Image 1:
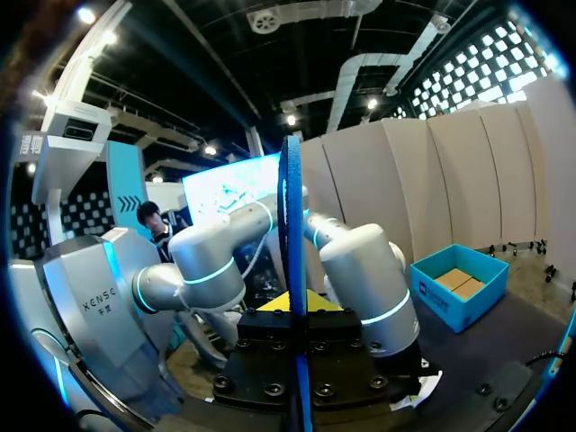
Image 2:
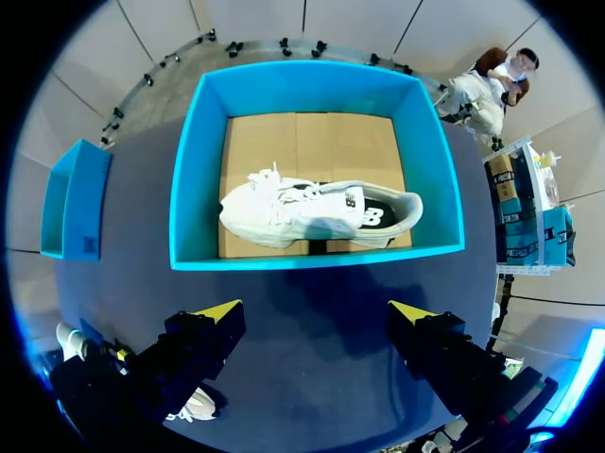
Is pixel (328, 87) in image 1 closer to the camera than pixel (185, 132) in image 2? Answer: no
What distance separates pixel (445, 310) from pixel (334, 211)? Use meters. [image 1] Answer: 1.57 m
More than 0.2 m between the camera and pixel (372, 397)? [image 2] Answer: yes
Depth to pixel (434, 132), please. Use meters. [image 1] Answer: 1.70 m
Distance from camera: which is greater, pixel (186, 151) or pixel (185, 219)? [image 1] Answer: pixel (186, 151)
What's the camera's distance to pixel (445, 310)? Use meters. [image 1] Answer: 0.46 m
